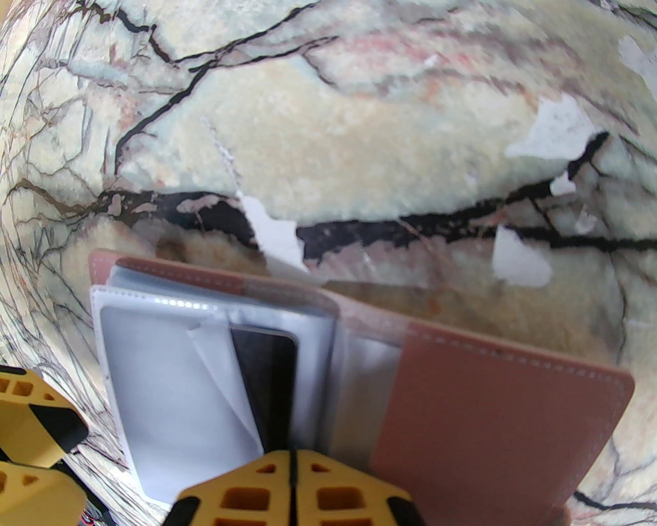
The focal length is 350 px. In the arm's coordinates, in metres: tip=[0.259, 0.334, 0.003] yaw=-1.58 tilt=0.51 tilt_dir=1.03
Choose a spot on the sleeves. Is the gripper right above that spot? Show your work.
Sleeves: at (313, 383)
Going straight down, the gripper lands at: (309, 431)
Error right in the picture: about 0.005 m
Error up in the picture: about 0.023 m
Picture right, in the arm's axes = (cos(yaw), sin(yaw)) = (cos(-1.58), sin(-1.58)) = (-0.009, -1.000)
Picture up, in the arm's axes = (-sin(yaw), cos(yaw)) = (1.000, -0.009)
Move = error right * picture right + error up * picture up = 0.005 * (-0.009, -1.000) + 0.023 * (1.000, -0.009) = (0.023, -0.005) m
Goal = tip + move = (0.259, 0.334) + (0.023, -0.005) = (0.282, 0.329) m
Distance to move = sqrt(0.023^2 + (-0.005)^2) = 0.024 m
Lined up (within 0.02 m)? 0.024 >= 0.02, so no
